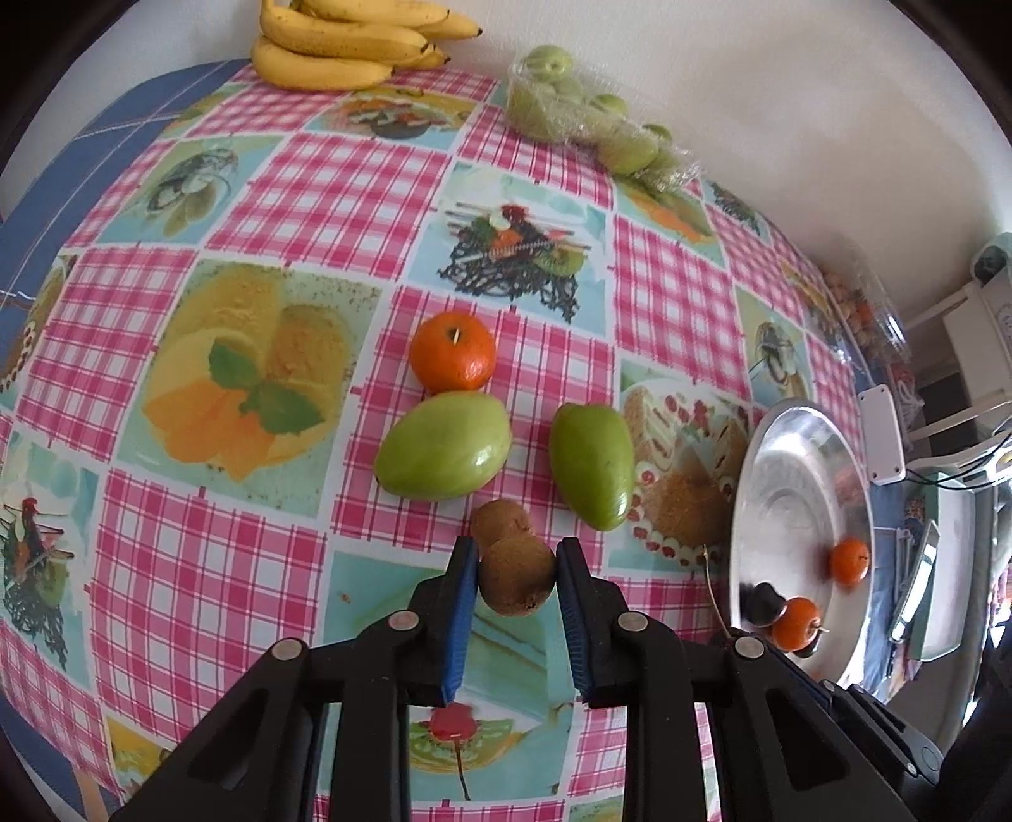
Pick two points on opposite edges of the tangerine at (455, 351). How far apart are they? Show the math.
Physical span ≈ 3.6 cm
Edge pixels: (409, 356), (495, 347)
Apparent span = √((495 − 409)² + (356 − 347)²) = 86 px
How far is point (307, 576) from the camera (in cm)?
13.4
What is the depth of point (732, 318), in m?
0.266
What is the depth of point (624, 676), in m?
0.067
